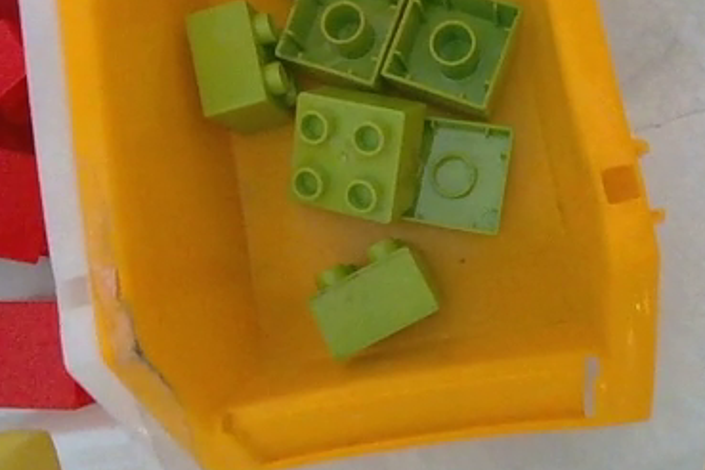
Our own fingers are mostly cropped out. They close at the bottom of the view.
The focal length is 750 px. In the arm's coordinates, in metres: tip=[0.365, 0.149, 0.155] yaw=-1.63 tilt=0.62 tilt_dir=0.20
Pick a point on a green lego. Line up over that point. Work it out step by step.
Green lego: at (367, 304)
Where the gripper would land: (450, 379)
Error right in the image ~ -0.022 m
Error up in the image ~ 0.018 m
Image right, in the arm's axes = (cos(yaw), sin(yaw)) = (cos(-1.63), sin(-1.63)) = (-0.059, -0.998)
Image up, in the arm's axes = (-sin(yaw), cos(yaw)) = (0.998, -0.059)
Move = error right * image right + error up * image up = -0.022 * (-0.059, -0.998) + 0.018 * (0.998, -0.059) = (0.019, 0.021) m
New position = tip + move = (0.365, 0.149) + (0.019, 0.021) = (0.384, 0.170) m
Length of the move = sqrt(0.019**2 + 0.021**2) = 0.028 m
Lined up before moving (within 0.02 m)? 0.028 >= 0.02, so no
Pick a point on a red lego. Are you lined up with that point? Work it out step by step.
Red lego: at (10, 362)
Where the gripper would land: (450, 379)
Error right in the image ~ -0.132 m
Error up in the image ~ 0.002 m
Image right, in the arm's axes = (cos(yaw), sin(yaw)) = (cos(-1.63), sin(-1.63)) = (-0.059, -0.998)
Image up, in the arm's axes = (-sin(yaw), cos(yaw)) = (0.998, -0.059)
Move = error right * image right + error up * image up = -0.132 * (-0.059, -0.998) + 0.002 * (0.998, -0.059) = (0.010, 0.132) m
New position = tip + move = (0.365, 0.149) + (0.010, 0.132) = (0.375, 0.281) m
Length of the move = sqrt(0.010**2 + 0.132**2) = 0.132 m
Lined up (within 0.02 m)? 0.132 >= 0.02, so no
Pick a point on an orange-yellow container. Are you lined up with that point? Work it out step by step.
Orange-yellow container: at (207, 258)
Where the gripper would land: (450, 379)
Error right in the image ~ -0.067 m
Error up in the image ~ 0.031 m
Image right, in the arm's axes = (cos(yaw), sin(yaw)) = (cos(-1.63), sin(-1.63)) = (-0.059, -0.998)
Image up, in the arm's axes = (-sin(yaw), cos(yaw)) = (0.998, -0.059)
Move = error right * image right + error up * image up = -0.067 * (-0.059, -0.998) + 0.031 * (0.998, -0.059) = (0.035, 0.065) m
New position = tip + move = (0.365, 0.149) + (0.035, 0.065) = (0.400, 0.214) m
Length of the move = sqrt(0.035**2 + 0.065**2) = 0.074 m
Lined up (within 0.02 m)? 0.074 >= 0.02, so no
